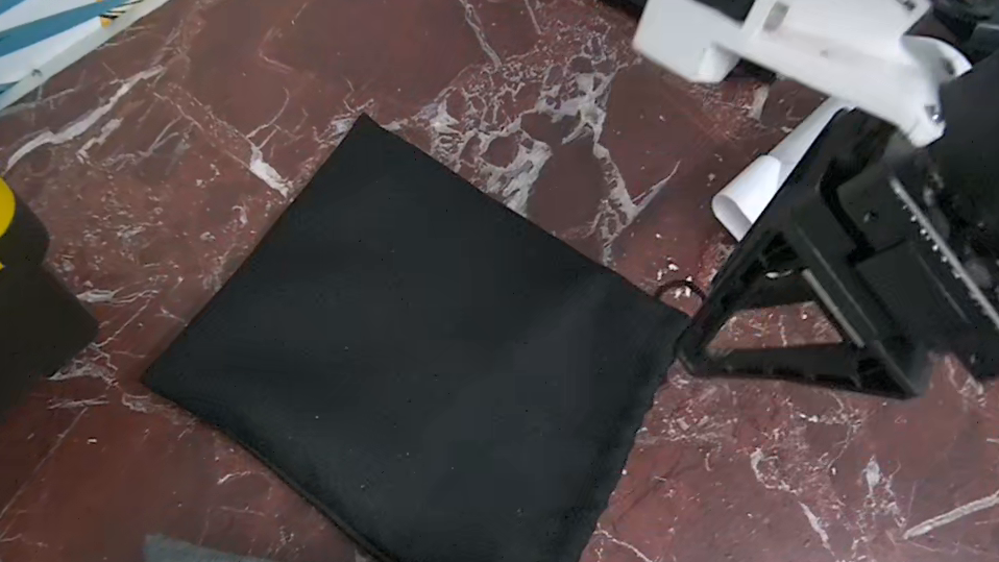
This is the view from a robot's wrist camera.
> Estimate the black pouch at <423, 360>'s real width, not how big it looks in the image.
My estimate is 24.2 cm.
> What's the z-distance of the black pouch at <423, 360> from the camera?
Roughly 40.5 cm.
